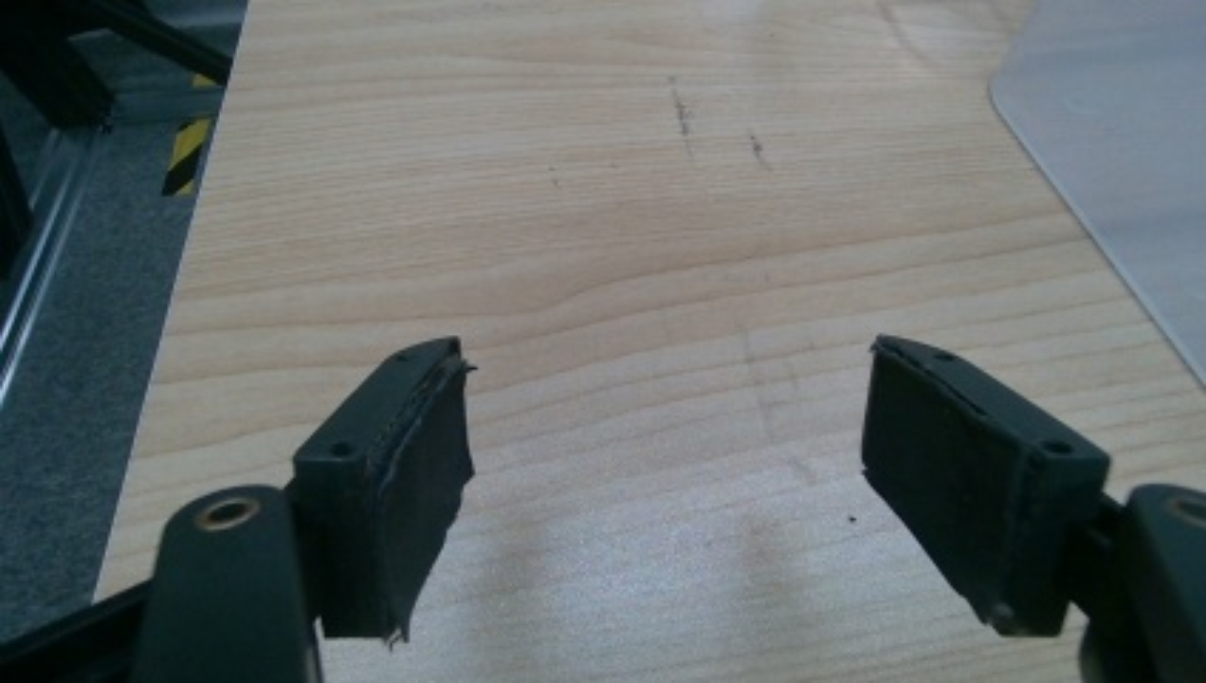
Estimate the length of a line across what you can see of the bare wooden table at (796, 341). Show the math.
Real size ≈ 24.4 cm
Opposite edges: (163, 341), (1167, 341)
Size in pixels = 1167 - 163 = 1004 px
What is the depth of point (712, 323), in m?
0.151
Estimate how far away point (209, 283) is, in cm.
15.9
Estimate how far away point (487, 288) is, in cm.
15.7
